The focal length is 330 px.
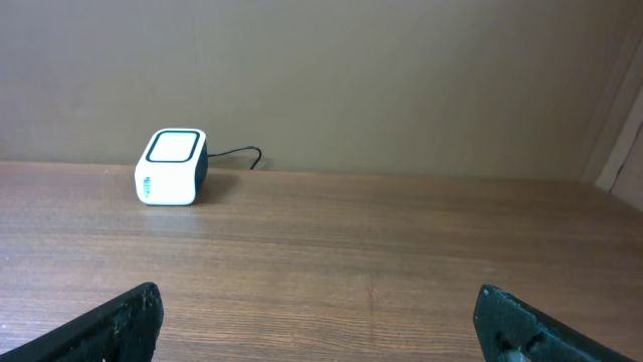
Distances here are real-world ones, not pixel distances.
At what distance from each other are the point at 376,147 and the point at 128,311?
575 millimetres

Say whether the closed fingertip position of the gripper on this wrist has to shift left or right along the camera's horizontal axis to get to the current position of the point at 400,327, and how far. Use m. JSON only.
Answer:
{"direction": "right", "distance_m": 0.079}

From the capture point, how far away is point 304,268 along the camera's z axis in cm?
38.2

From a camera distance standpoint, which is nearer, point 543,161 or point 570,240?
point 570,240

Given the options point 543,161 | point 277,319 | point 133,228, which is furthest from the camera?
point 543,161

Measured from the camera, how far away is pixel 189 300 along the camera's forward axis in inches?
13.10

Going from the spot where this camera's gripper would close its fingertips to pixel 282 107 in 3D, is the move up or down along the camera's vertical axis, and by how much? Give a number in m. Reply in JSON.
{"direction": "up", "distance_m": 0.168}

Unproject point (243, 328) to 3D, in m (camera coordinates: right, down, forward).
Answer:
(-0.070, 0.139, 0.305)

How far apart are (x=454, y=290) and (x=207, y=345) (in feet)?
0.854

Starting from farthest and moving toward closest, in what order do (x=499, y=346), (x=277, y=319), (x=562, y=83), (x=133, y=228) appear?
1. (x=562, y=83)
2. (x=133, y=228)
3. (x=277, y=319)
4. (x=499, y=346)

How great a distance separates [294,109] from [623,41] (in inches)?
22.02

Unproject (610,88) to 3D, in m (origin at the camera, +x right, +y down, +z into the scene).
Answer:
(0.512, -0.159, 0.567)

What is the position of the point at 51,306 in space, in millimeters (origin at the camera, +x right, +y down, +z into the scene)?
(-263, 125, 319)

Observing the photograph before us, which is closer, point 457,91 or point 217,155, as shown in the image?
point 457,91

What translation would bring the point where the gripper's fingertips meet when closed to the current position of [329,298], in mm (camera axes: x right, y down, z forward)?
(11, 90, 248)

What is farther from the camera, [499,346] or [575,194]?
[575,194]

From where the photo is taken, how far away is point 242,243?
1.387 feet

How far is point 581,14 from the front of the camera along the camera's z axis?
1.708 ft

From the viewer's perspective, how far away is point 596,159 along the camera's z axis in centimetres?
62.0

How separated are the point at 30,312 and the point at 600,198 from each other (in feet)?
2.726

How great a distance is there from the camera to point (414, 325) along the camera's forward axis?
31.4 cm

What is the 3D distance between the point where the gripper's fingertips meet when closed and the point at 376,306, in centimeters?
26.5

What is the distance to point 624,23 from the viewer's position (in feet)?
1.721

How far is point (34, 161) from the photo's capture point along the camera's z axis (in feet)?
2.138

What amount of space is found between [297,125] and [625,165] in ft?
1.954

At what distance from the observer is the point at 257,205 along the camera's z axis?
0.510 metres

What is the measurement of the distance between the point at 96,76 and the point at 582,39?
2.749ft
